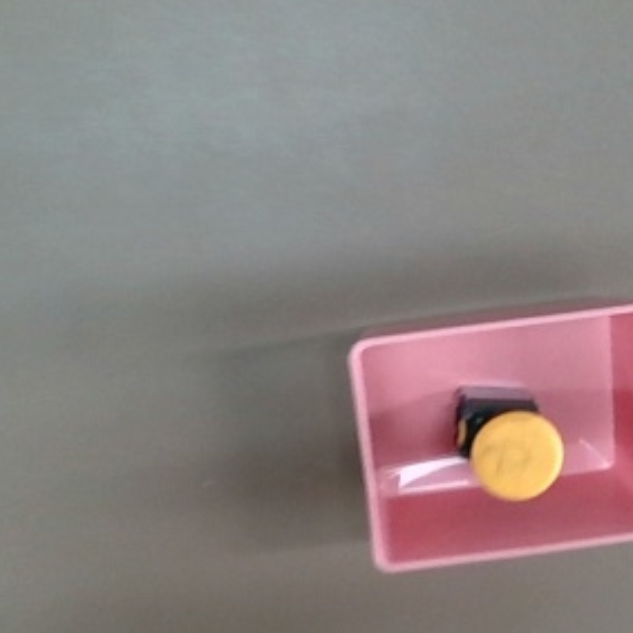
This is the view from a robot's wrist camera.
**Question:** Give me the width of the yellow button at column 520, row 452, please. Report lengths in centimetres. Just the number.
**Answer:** 3.9

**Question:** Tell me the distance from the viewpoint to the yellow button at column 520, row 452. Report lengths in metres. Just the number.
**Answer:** 0.371

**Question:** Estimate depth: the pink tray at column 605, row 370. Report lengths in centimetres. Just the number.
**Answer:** 44.6

